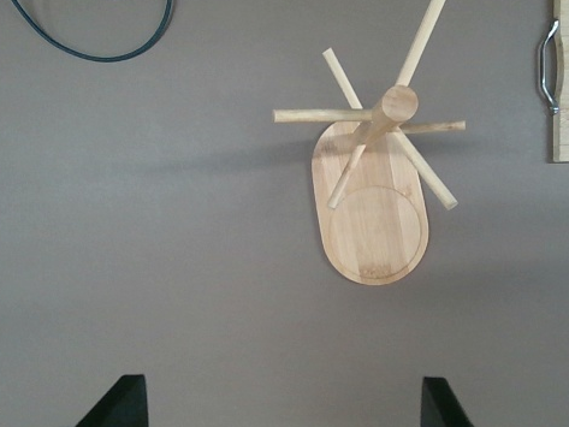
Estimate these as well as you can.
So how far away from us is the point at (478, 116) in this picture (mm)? approximately 589 mm
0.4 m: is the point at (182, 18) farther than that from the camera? yes
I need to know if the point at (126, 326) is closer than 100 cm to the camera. yes
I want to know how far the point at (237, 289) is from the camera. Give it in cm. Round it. approximately 62 cm
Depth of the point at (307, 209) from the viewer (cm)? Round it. approximately 61 cm
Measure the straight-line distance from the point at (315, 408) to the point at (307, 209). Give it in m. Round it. approximately 0.27 m
